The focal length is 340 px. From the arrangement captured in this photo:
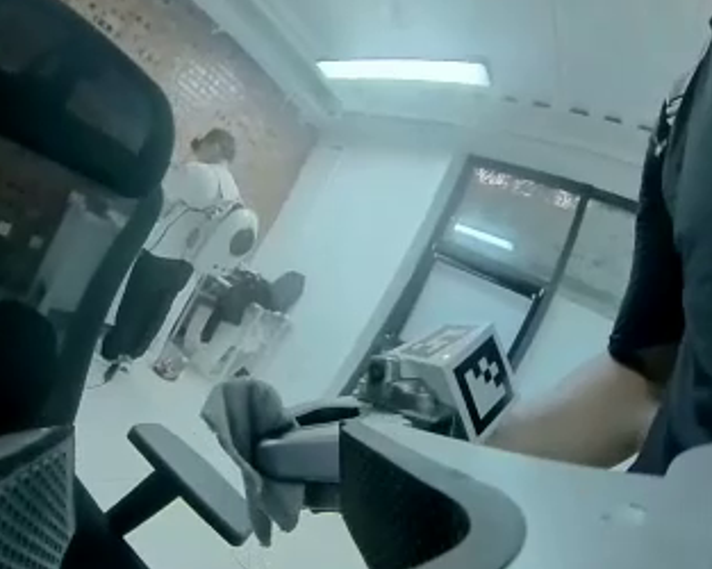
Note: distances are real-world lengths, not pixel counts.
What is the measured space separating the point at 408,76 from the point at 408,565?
2.43m

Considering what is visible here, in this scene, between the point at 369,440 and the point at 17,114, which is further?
the point at 17,114

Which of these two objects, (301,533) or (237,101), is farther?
(237,101)

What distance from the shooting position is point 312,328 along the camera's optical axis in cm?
288.5

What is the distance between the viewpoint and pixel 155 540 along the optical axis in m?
0.94

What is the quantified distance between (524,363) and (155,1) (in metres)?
3.58

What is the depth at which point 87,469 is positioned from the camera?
0.98 metres

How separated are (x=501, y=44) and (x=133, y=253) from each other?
8.379ft

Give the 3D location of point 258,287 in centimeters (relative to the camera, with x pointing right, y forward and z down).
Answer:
(-70.7, 248.7, 2.9)

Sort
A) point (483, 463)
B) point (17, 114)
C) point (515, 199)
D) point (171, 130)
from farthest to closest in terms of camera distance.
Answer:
point (515, 199) > point (171, 130) > point (17, 114) > point (483, 463)

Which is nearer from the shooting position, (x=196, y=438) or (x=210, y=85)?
(x=196, y=438)

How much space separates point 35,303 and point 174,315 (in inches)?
79.66

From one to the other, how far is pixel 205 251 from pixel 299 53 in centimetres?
195.6

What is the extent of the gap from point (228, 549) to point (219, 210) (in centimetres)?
160.5

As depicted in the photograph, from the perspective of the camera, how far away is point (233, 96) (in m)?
2.48

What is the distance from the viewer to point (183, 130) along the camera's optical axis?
2.23 meters

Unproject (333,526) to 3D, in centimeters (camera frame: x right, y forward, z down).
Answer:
(-3.3, 175.6, 133.5)

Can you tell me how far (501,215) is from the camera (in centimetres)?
289.0

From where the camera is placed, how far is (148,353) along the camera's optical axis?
216.1 centimetres

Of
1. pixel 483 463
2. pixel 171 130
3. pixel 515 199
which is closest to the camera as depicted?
pixel 483 463

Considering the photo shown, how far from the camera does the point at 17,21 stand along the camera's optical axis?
17.4 cm

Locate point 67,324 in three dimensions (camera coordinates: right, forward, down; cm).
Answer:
(-42.3, 39.1, 6.9)

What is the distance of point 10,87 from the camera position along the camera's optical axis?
0.672 ft
